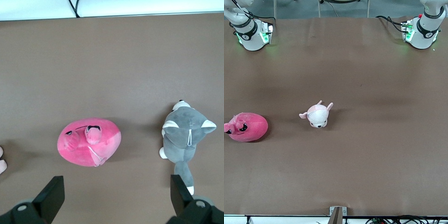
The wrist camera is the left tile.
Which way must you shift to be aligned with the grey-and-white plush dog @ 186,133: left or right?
The grey-and-white plush dog @ 186,133 lies to the gripper's right.
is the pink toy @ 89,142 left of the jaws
yep
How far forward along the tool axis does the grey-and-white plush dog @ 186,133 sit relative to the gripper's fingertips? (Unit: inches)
The approach depth from the fingertips to the grey-and-white plush dog @ 186,133 is about 11.9 in.
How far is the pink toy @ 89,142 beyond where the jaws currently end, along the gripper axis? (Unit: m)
The forward offset of the pink toy @ 89,142 from the gripper's fingertips along the gripper's axis is 0.287 m.
